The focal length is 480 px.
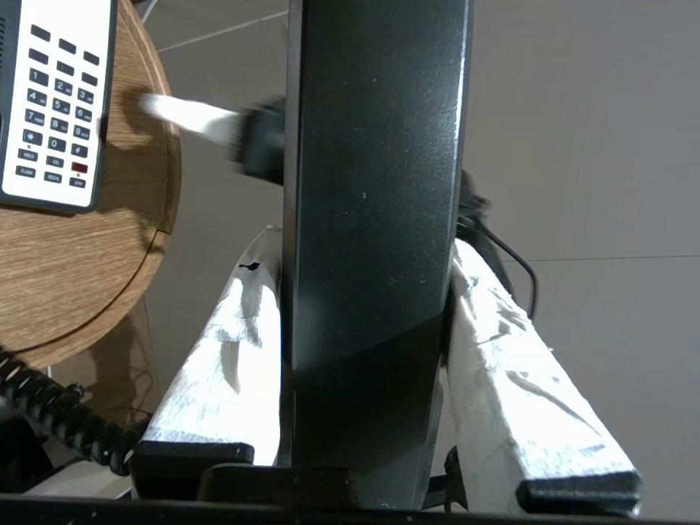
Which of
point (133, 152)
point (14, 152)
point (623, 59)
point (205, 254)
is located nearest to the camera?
point (14, 152)

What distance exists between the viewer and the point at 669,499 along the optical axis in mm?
837

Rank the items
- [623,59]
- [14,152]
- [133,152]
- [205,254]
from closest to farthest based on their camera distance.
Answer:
[14,152], [133,152], [623,59], [205,254]

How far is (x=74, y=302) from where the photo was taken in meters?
0.425

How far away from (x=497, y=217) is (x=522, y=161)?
10.3 centimetres

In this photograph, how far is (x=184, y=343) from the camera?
3.839 ft

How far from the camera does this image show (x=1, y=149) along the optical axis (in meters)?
0.332

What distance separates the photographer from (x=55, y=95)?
0.367 meters

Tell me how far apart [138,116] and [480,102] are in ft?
1.891

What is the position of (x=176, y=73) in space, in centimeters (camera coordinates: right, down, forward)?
(-39.0, -42.8, 104.2)

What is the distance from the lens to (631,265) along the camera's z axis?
0.803m

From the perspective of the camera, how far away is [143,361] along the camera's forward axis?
1.288 meters

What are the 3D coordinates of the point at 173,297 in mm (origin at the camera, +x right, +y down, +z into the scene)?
(-441, 87, 1156)

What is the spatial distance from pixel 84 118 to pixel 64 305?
0.558ft

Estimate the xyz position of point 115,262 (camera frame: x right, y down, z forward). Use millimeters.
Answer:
(-244, 0, 476)

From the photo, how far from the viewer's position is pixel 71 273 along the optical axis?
16.74 inches

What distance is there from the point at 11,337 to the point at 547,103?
2.673ft

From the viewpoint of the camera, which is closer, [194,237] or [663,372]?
[663,372]

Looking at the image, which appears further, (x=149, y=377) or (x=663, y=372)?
(x=149, y=377)

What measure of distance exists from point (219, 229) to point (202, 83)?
0.324 metres

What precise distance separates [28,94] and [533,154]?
738 mm

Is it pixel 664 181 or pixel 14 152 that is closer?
pixel 14 152

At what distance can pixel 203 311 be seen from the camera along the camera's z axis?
1126 mm
